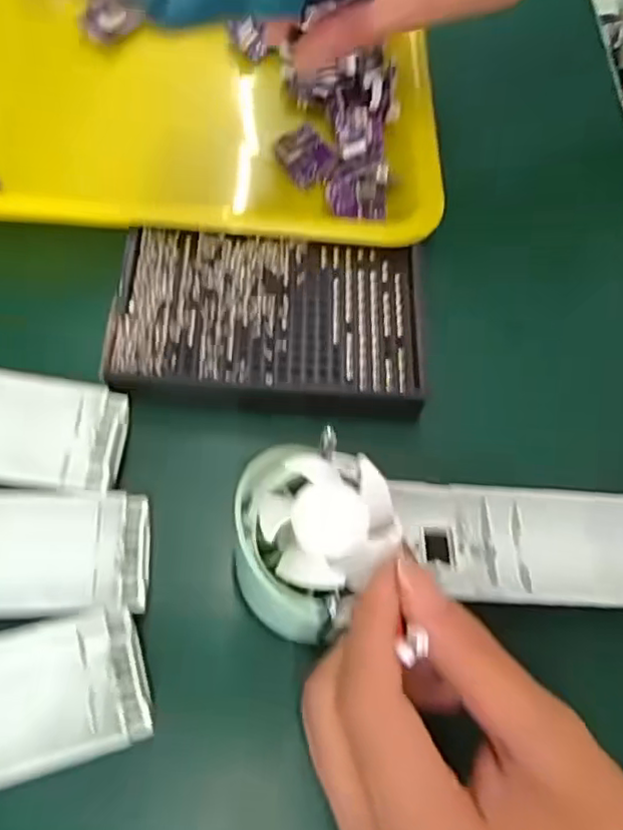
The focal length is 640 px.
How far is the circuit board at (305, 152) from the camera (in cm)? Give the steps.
Endpoints: (287, 131), (324, 183)
Physical size ~ 3.3 cm
Size in pixels = sqrt((324 - 287)**2 + (183 - 131)**2) = 64 px
Depth = focal length * physical size / size in pixels = 640 * 3.3 / 64 = 33.0 cm
